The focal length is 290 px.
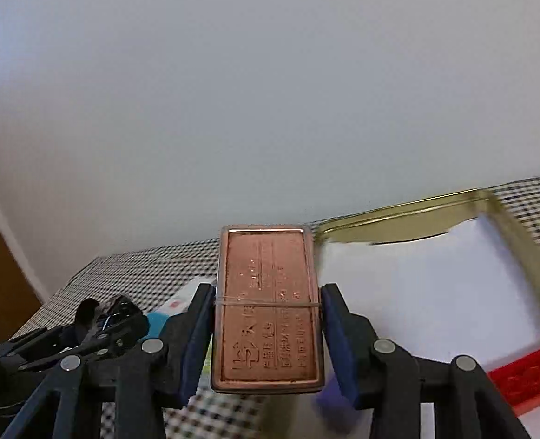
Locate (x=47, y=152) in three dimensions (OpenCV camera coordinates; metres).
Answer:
(-0.604, -0.176, 0.592)

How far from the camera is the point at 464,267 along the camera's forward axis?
195mm

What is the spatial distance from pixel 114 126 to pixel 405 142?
507 millimetres

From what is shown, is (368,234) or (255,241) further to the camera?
(368,234)

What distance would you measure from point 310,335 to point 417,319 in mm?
123

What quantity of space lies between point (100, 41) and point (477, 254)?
0.63 meters

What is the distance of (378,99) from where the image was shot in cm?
31.6

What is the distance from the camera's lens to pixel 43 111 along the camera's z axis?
52.3cm

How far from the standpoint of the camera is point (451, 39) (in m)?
0.24

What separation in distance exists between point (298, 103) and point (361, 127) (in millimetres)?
88

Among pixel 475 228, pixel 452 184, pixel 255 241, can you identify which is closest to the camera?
pixel 255 241

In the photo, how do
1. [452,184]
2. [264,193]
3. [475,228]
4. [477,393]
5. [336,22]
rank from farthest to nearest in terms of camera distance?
[264,193] → [452,184] → [336,22] → [475,228] → [477,393]

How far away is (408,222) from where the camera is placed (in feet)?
0.91

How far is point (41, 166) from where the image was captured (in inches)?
24.82

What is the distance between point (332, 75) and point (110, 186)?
50.7 centimetres

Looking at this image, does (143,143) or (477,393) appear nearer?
(477,393)

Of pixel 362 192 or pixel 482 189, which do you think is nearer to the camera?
pixel 482 189

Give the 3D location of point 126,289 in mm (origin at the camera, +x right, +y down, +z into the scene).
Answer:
(-239, 118, 428)

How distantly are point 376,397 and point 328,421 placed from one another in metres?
0.11

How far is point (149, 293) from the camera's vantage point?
0.39 metres

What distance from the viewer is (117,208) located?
0.59 m

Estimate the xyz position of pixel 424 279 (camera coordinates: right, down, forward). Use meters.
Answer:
(0.126, 0.050, 0.208)

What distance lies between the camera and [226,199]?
47.9 cm
